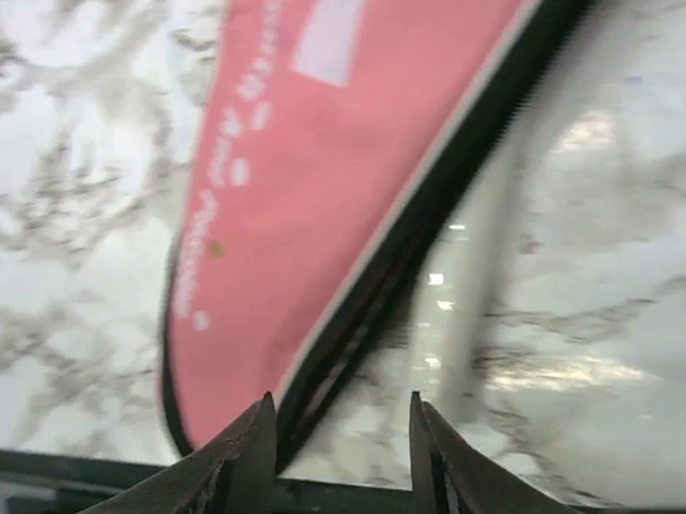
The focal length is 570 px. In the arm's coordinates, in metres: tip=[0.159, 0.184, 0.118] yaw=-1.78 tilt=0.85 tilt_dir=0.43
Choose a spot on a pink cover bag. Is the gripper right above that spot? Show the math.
Pink cover bag: pixel (359, 109)
Spot straight below the gripper: (499, 340)
Offset right in the image ≈ -0.036 m
Offset up in the image ≈ 0.086 m
Image right, in the arm's axes = (cos(yaw), sin(yaw)) = (cos(-1.78), sin(-1.78)) = (-0.208, -0.978)
Image up, in the arm's axes = (-sin(yaw), cos(yaw)) = (0.978, -0.208)
Move = offset right × image right + offset up × image up = -0.036 × (-0.208, -0.978) + 0.086 × (0.978, -0.208) = (0.092, 0.017) m
Target = tip + move = (0.159, 0.184) + (0.092, 0.017) = (0.251, 0.201) m
Distance to move = √(0.092² + 0.017²) = 0.094 m
Lined up (within 0.02 m)? 0.094 ≥ 0.02, so no
